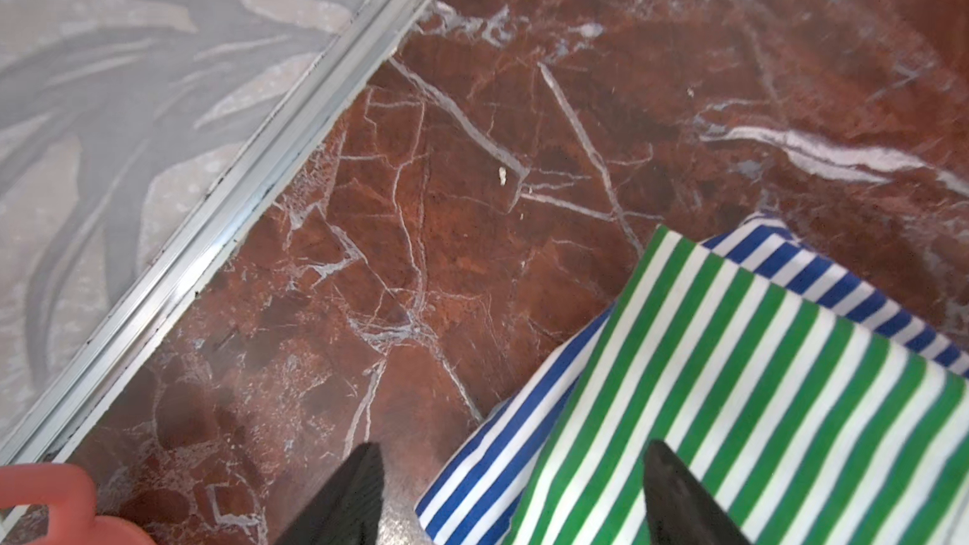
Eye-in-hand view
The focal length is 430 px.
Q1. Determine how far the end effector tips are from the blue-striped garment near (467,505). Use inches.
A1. 3.3 inches

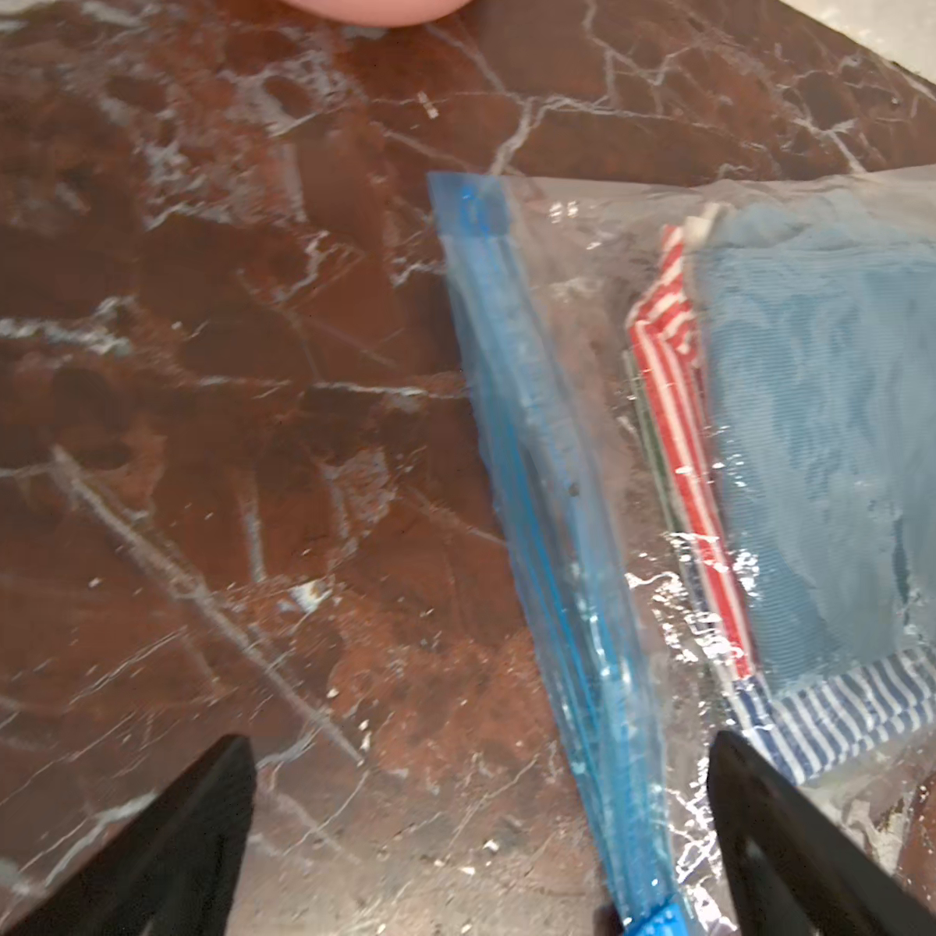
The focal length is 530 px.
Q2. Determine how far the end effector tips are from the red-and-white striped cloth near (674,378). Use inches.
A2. 7.5 inches

